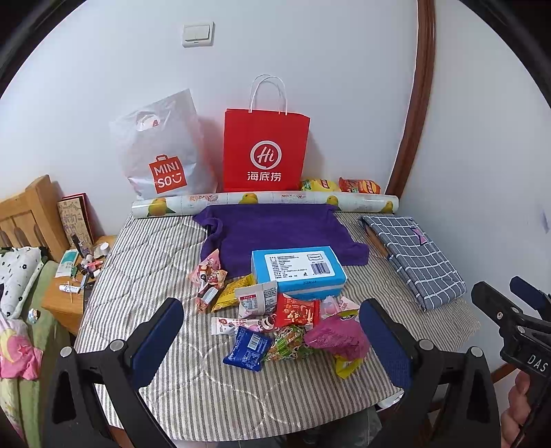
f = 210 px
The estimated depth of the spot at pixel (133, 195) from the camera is 63.6cm.
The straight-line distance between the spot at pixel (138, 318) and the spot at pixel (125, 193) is 53.9cm.
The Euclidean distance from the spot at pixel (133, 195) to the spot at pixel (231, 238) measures 46.3cm.
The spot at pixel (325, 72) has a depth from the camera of 49.6cm.
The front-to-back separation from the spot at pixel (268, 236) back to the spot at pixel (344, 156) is 20.0cm.
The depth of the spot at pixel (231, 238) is 48.6cm.
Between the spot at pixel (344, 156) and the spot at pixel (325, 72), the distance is 31.9cm.
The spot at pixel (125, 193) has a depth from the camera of 62.2cm.
